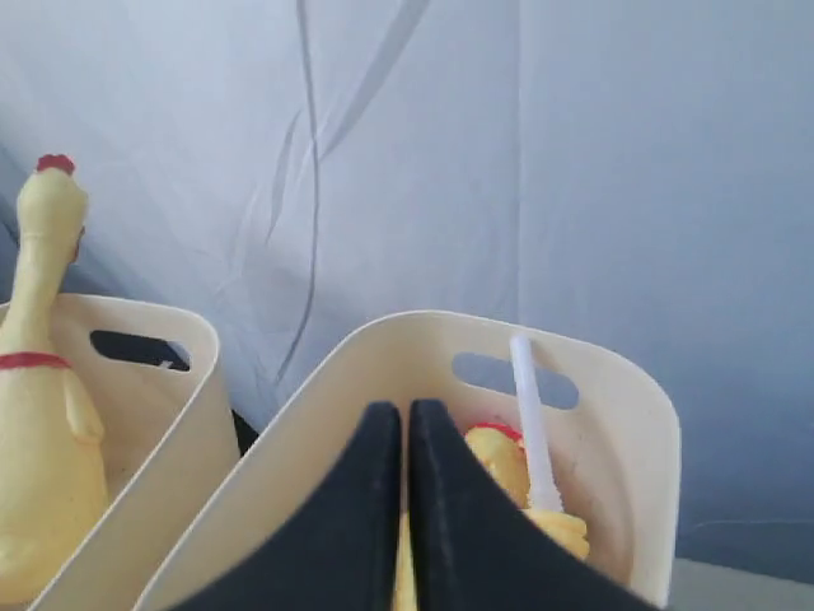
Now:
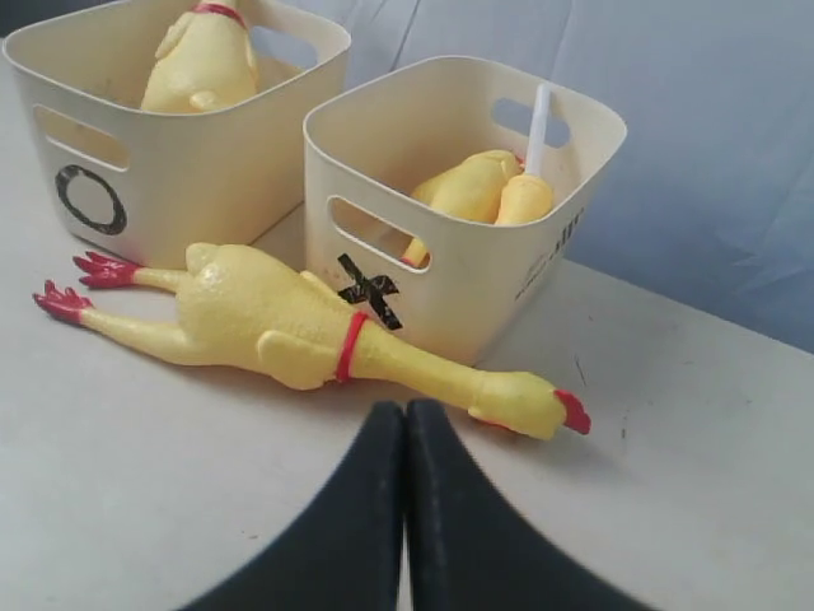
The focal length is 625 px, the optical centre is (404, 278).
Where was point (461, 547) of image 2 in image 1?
on the gripper
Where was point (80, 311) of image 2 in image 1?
out of view
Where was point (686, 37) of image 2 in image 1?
[696, 197]
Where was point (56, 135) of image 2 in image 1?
out of view
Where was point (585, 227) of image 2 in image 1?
hidden
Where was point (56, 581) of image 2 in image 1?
out of view
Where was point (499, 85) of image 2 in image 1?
[453, 338]
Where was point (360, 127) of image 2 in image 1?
[253, 522]
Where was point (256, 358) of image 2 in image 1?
out of view
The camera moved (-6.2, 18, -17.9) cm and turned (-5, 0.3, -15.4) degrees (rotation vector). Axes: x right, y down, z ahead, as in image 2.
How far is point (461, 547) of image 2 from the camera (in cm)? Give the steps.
Match in image 1: it moves with the camera, so can't triangulate
Estimated depth: about 7.0 cm
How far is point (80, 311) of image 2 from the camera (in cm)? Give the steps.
Match in image 1: out of view, so can't triangulate
Estimated depth: about 42.8 cm
